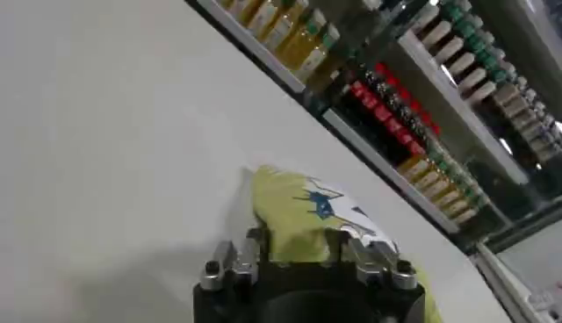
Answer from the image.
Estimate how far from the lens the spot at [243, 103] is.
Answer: approximately 0.368 m
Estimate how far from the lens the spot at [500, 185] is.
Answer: approximately 1.324 m
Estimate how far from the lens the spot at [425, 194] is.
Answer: approximately 1.264 m
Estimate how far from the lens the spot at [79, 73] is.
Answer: approximately 0.196 m
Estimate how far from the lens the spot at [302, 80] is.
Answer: approximately 1.025 m
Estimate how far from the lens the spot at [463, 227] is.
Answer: approximately 1.329 m
